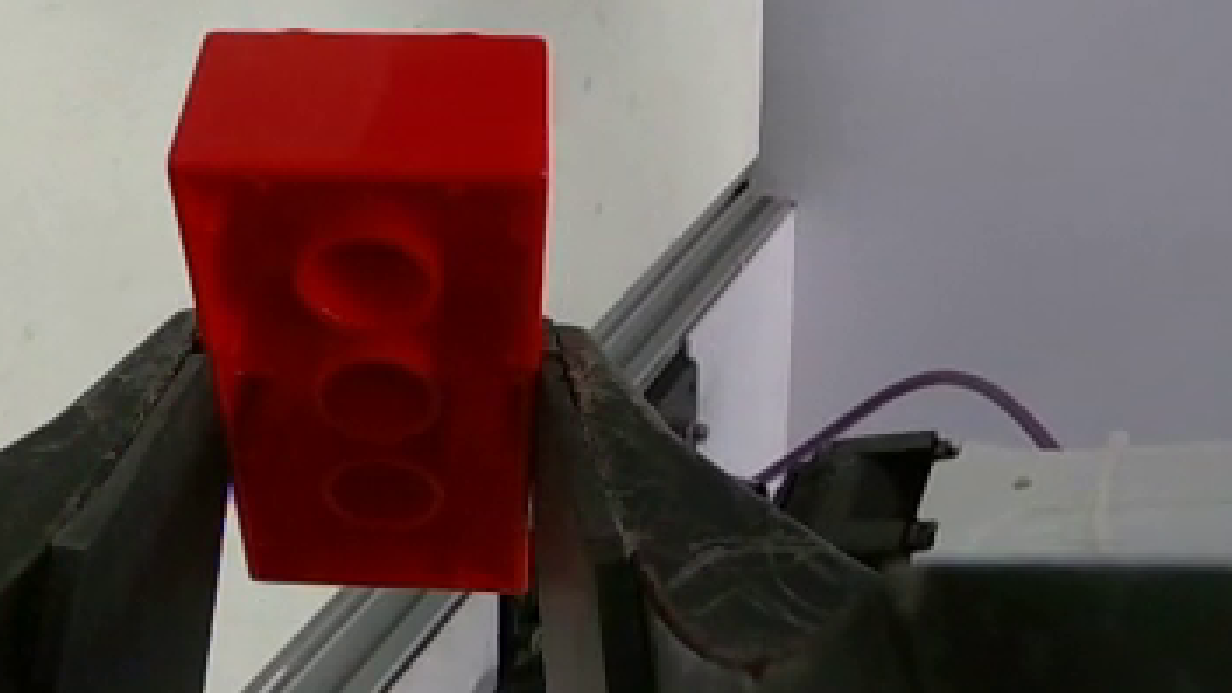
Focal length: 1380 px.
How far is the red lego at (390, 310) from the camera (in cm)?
12.5
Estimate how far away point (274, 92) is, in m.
0.120
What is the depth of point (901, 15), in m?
0.752
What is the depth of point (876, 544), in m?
0.501
